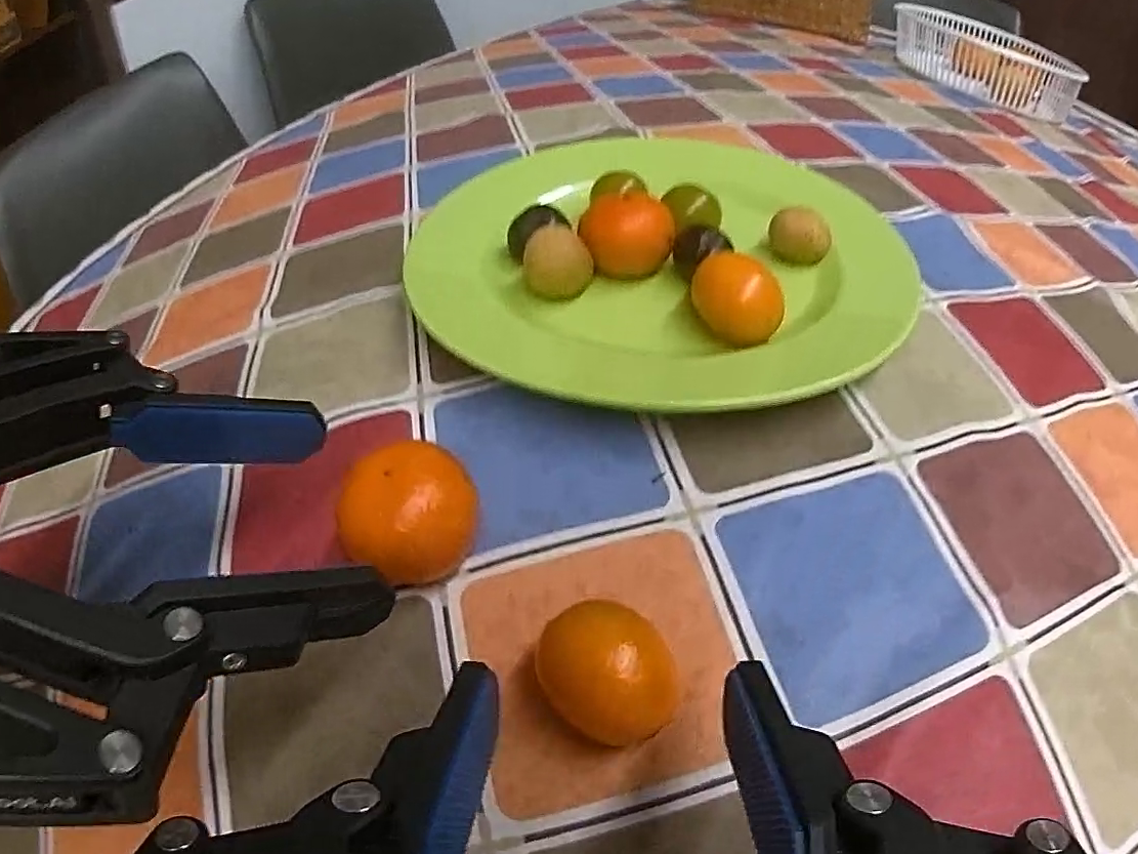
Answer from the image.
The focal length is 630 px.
### Determine whether the smaller orange is wider than 2 cm.
Yes.

### What distance separates the smaller orange from the camera? No need to be exact.
13 cm.

